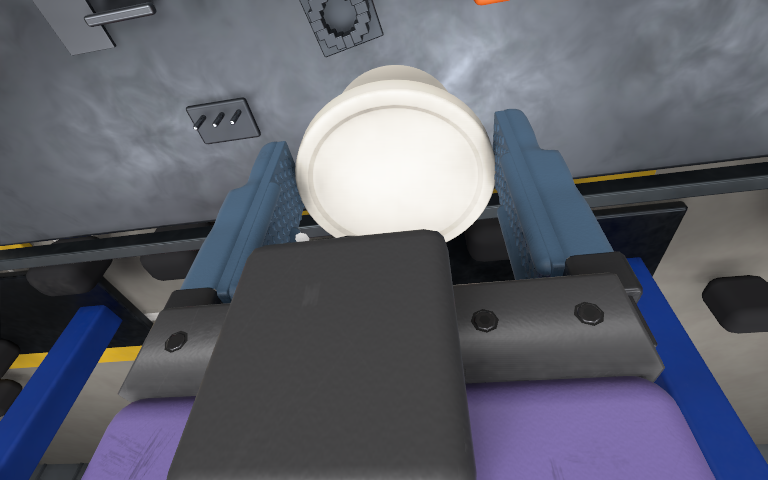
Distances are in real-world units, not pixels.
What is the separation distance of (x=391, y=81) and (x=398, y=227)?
64mm

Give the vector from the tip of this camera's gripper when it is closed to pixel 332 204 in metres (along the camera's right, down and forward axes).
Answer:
(-0.025, 0.019, 0.008)

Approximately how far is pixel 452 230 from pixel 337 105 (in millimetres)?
74

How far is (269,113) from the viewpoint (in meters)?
0.540

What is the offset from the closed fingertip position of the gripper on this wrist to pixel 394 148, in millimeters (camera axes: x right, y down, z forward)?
(1, 0, -12)

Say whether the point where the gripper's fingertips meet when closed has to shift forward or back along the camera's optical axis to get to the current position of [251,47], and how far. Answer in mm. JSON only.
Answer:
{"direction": "forward", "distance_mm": 323}

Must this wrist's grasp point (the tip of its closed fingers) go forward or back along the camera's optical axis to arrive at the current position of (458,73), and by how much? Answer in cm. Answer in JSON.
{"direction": "forward", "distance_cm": 34.1}

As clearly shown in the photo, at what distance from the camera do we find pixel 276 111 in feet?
1.765

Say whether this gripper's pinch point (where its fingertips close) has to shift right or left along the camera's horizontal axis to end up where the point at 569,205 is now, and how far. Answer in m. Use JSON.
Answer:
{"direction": "right", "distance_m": 0.045}

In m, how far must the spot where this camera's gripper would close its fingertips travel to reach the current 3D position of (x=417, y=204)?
0.023

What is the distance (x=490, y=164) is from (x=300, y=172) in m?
0.074

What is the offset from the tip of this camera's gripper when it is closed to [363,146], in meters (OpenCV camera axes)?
(-0.011, -0.001, -0.012)

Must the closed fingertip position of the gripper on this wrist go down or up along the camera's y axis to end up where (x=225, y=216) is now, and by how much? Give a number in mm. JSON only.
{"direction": "down", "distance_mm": 26}

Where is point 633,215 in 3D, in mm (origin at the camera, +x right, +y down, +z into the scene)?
(1115, -109, 1697)

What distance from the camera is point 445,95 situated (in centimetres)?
13.0

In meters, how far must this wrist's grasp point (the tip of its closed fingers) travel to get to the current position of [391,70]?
0.037

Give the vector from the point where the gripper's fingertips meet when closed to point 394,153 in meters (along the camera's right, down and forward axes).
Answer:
(0.001, 0.001, -0.010)

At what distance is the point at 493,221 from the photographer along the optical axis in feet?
4.758

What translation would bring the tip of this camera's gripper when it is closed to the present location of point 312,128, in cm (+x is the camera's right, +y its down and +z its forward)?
(-2.9, -0.6, -1.9)

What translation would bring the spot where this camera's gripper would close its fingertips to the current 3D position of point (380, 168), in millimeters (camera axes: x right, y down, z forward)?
(-5, 6, -5)
